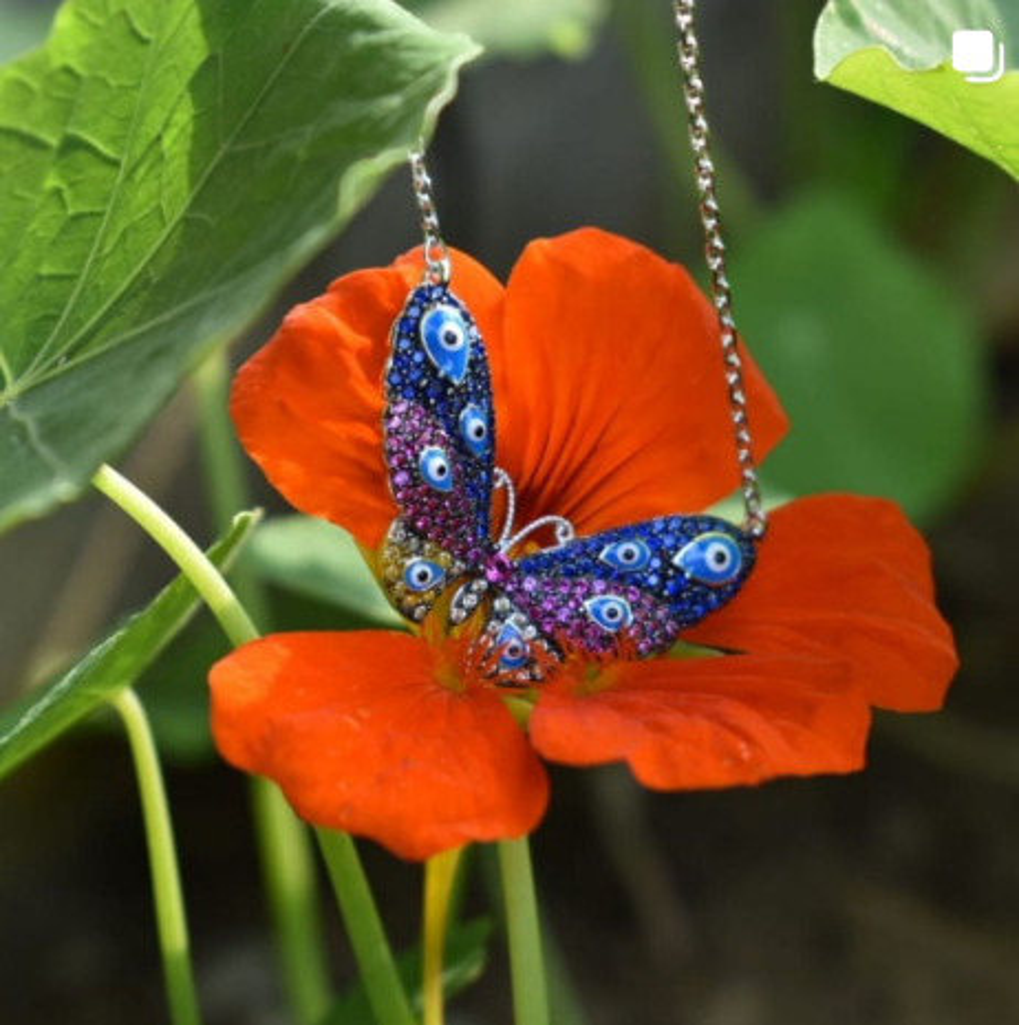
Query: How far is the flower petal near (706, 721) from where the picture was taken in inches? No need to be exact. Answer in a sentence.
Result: It's roughly 7 inches from the lens.
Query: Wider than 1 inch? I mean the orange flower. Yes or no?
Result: Yes.
